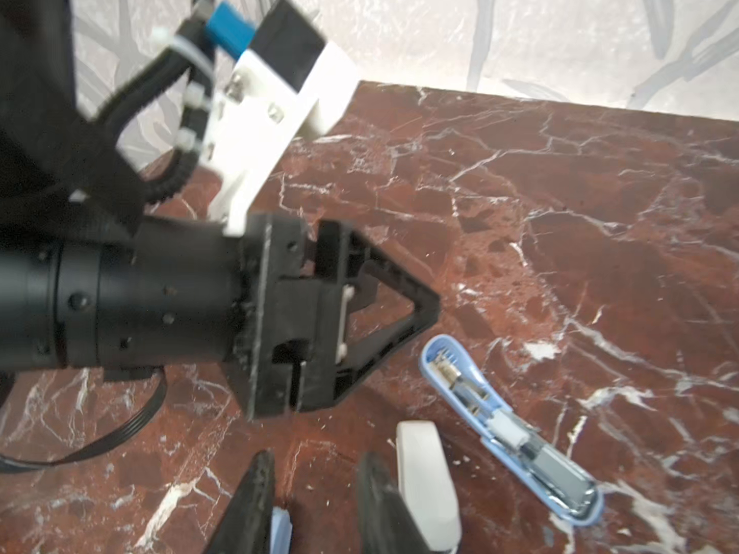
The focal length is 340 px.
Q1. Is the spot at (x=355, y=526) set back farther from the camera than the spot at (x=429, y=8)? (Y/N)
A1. N

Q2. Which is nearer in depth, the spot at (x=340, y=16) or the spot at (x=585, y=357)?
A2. the spot at (x=585, y=357)

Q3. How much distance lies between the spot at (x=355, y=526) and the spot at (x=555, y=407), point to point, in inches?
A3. 5.6 inches

